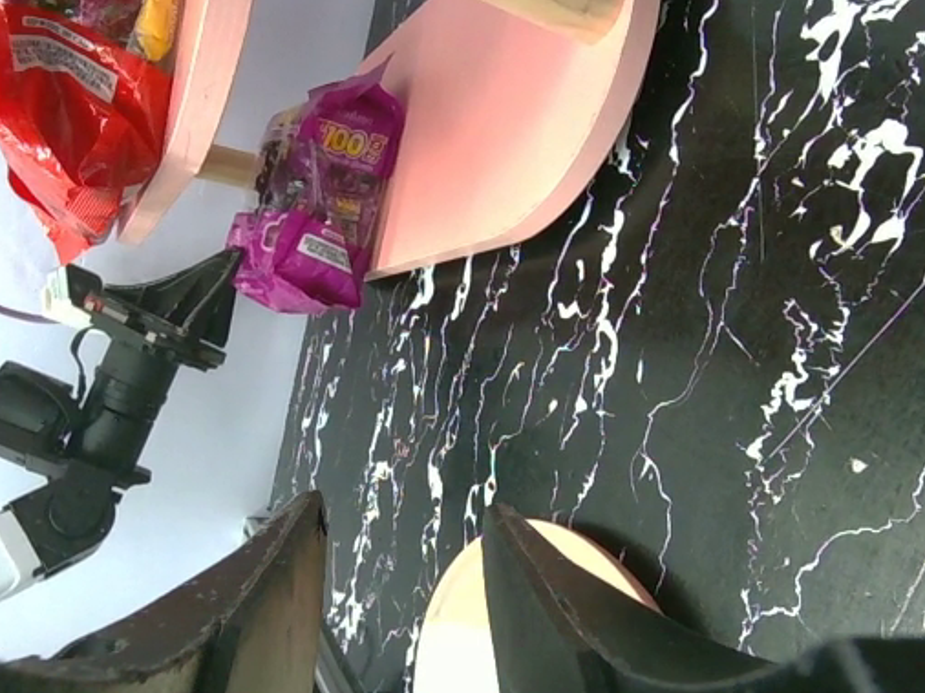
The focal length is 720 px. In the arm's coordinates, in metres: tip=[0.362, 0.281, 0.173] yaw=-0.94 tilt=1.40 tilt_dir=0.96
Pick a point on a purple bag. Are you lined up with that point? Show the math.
Purple bag: at (329, 149)
Where the gripper would land, going straight down: (857, 560)
Offset right in the image ≈ -0.238 m
Offset up in the image ≈ 0.298 m
Image right, in the arm's axes = (cos(yaw), sin(yaw)) = (cos(-0.94), sin(-0.94)) = (0.590, -0.808)
Image up, in the arm's axes = (-sin(yaw), cos(yaw)) = (0.808, 0.590)
Move = offset right · image right + offset up · image up = -0.238 · (0.590, -0.808) + 0.298 · (0.808, 0.590) = (0.100, 0.368) m
New position = tip + move = (0.362, 0.281) + (0.100, 0.368) = (0.462, 0.649) m
Distance to move = √(0.100² + 0.368²) = 0.381 m
Lined up (within 0.02 m)? 0.381 ≥ 0.02, so no
